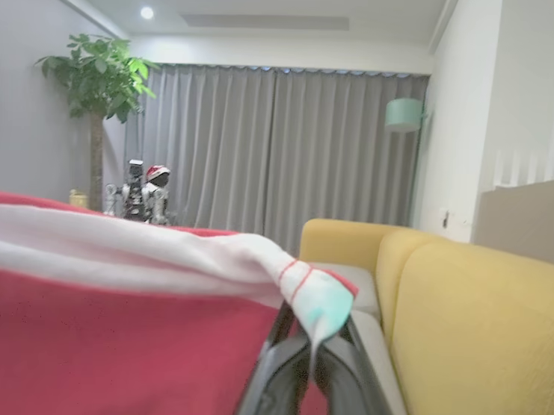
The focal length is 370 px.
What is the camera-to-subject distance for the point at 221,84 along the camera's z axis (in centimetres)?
407.7

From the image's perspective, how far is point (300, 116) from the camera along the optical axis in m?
3.885

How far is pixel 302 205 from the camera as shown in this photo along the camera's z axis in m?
3.833

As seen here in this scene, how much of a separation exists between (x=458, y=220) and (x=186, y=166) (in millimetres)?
3002

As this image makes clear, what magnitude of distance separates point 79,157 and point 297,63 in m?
2.252

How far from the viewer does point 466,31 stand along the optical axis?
7.536 ft

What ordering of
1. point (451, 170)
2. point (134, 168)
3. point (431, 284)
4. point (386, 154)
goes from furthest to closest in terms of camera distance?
point (386, 154)
point (134, 168)
point (451, 170)
point (431, 284)

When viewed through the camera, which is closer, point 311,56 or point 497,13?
point 497,13

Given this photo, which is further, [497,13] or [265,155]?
[265,155]

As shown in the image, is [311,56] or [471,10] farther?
[311,56]

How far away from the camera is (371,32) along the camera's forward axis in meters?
3.642

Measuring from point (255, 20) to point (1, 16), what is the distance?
2.000m

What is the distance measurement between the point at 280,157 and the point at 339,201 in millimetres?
753

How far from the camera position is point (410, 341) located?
3.387 ft

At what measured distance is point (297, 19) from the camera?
3614 millimetres

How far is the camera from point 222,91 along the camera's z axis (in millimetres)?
4070

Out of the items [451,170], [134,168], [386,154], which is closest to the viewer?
[451,170]

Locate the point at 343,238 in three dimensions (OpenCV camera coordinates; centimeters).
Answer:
(50.9, 23.8, 279.3)

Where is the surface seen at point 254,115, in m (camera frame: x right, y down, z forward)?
(-0.221, -0.933, 3.983)

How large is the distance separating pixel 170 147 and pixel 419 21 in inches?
106.36

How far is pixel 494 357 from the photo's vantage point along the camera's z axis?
467 mm

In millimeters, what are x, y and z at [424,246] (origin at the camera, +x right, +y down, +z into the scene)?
(547, 144, 1328)

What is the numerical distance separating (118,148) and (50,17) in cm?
125.1
